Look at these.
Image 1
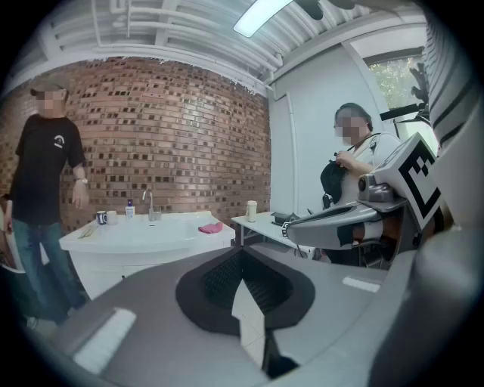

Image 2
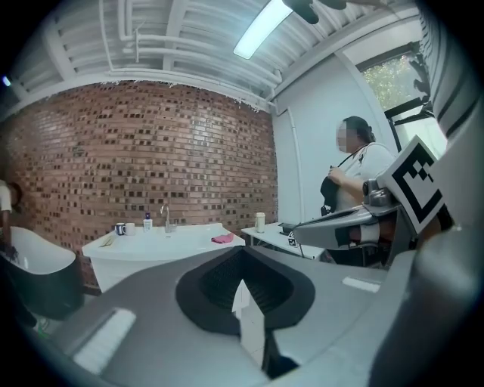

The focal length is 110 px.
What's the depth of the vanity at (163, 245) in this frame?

~0.616 metres

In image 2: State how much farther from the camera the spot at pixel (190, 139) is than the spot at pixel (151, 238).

~0.373 metres

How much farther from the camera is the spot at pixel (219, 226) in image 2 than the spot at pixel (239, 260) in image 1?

1.038 metres

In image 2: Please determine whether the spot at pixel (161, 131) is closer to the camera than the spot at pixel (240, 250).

no

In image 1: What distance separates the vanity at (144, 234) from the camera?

~0.530 metres

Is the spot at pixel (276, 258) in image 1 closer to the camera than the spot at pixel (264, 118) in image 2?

yes

